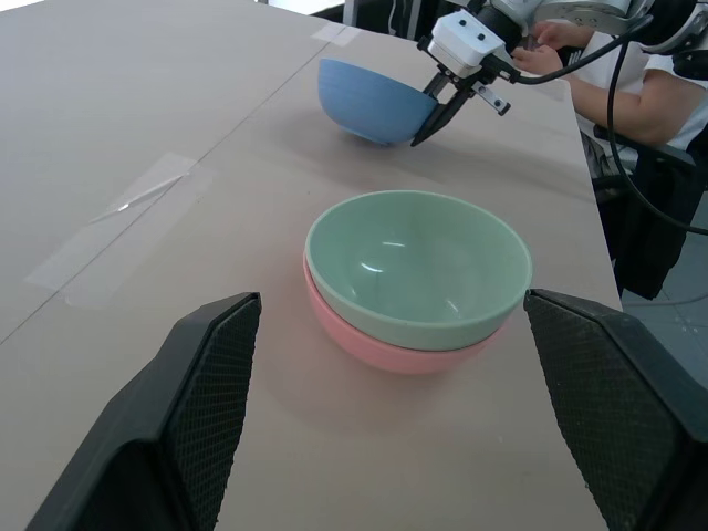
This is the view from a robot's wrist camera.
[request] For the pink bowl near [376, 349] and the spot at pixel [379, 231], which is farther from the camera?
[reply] Of the pink bowl near [376, 349] and the spot at pixel [379, 231], the more remote from the camera is the spot at pixel [379, 231].
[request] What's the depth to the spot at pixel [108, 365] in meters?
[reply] The distance from the camera to the spot at pixel [108, 365] is 0.251 m.
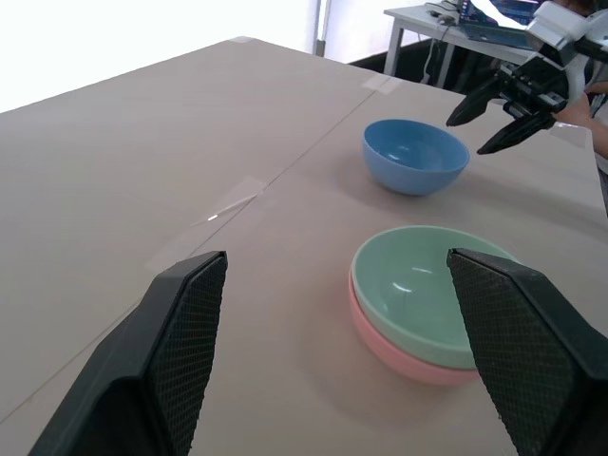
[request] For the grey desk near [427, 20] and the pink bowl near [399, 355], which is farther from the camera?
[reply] Of the grey desk near [427, 20] and the pink bowl near [399, 355], the more remote from the camera is the grey desk.
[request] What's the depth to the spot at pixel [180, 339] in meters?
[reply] The distance from the camera to the spot at pixel [180, 339] is 0.069 m.
